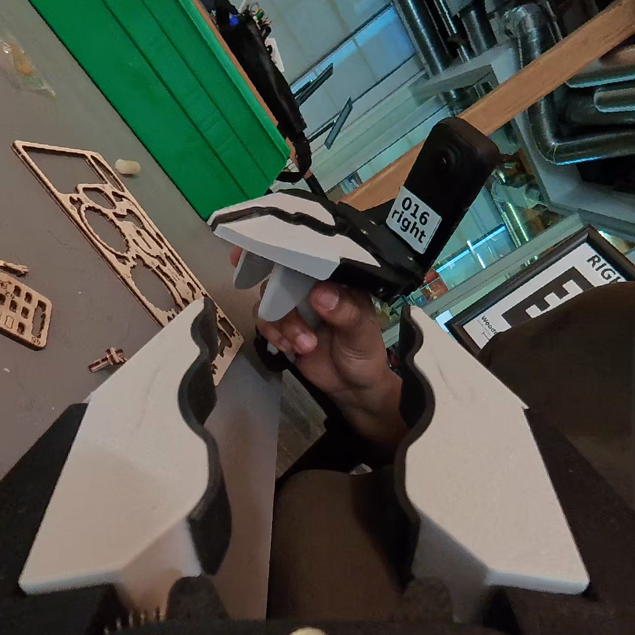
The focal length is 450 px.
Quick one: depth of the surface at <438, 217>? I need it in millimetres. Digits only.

299

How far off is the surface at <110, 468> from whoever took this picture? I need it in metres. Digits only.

0.076

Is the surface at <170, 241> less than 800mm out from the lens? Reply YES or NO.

YES

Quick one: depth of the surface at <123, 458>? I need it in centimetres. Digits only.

7.7

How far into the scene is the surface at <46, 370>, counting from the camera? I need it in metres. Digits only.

0.170

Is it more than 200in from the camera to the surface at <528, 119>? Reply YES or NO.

NO

